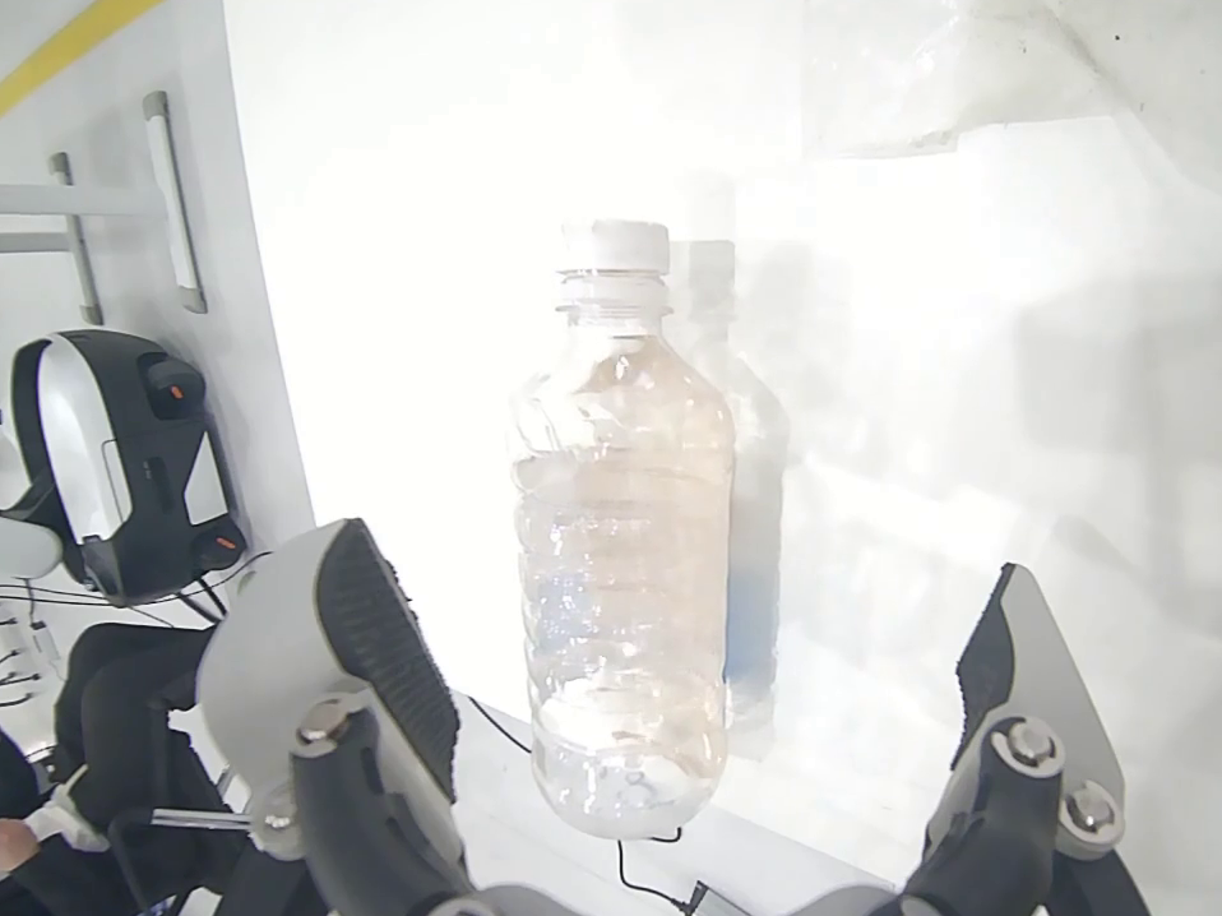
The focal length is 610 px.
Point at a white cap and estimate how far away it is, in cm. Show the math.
Pixel: (626, 248)
Edges: (567, 245), (668, 248)
Span in the image = sqrt((668 - 567)**2 + (248 - 245)**2) = 101 px
Actual span ~ 2.5 cm
Distance from the camera = focal length * actual span / span in the image = 610 * 2.5 / 101 = 15.1 cm
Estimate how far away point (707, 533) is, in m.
0.173
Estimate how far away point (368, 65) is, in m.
0.216
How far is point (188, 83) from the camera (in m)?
1.180
